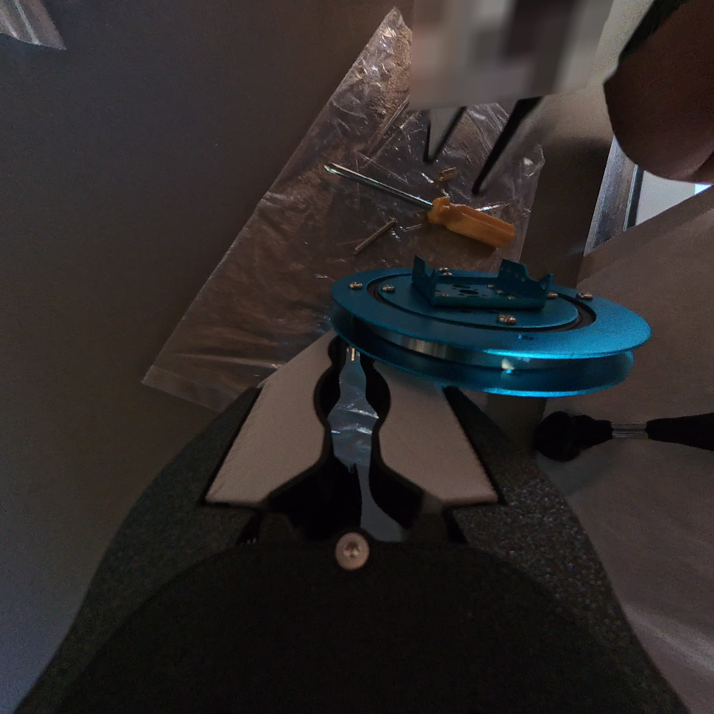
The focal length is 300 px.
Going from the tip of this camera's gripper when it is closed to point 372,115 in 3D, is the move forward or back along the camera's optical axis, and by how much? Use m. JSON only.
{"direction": "forward", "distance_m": 0.047}

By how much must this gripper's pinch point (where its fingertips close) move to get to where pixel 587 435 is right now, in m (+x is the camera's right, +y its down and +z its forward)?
(0.145, 0.064, 0.037)

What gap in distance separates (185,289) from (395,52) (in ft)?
0.770

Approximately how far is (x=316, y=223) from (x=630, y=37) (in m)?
0.148

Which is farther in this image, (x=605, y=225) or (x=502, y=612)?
(x=605, y=225)

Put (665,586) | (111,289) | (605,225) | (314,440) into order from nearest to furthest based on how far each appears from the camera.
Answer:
1. (314,440)
2. (111,289)
3. (665,586)
4. (605,225)

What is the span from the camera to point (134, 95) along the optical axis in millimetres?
140

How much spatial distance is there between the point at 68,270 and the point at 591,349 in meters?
0.185

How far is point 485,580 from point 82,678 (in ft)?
0.188

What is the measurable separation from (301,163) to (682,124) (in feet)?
1.056

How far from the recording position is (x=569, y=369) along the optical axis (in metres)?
0.085

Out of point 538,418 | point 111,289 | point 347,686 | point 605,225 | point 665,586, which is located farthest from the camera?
point 605,225

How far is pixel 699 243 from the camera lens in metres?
0.204

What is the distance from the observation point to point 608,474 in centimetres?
18.1

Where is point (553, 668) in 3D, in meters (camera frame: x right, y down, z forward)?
(0.026, 0.041, 0.040)

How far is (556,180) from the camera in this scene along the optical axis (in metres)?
0.282

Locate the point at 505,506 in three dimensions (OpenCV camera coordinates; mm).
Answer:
(31, 31, 62)

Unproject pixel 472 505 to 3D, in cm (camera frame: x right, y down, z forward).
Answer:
(2.4, 3.1, 6.3)

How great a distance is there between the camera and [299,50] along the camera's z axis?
0.604ft

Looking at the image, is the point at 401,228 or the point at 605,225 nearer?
the point at 401,228

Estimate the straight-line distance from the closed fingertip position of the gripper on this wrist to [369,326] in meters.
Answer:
0.047

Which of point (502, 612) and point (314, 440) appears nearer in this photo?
point (502, 612)

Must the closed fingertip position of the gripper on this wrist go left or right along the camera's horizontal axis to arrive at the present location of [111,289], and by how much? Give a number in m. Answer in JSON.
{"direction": "left", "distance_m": 0.102}

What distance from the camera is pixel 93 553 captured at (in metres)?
0.108

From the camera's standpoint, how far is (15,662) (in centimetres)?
9.6

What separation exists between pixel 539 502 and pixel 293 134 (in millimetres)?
207

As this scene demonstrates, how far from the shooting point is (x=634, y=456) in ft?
0.577
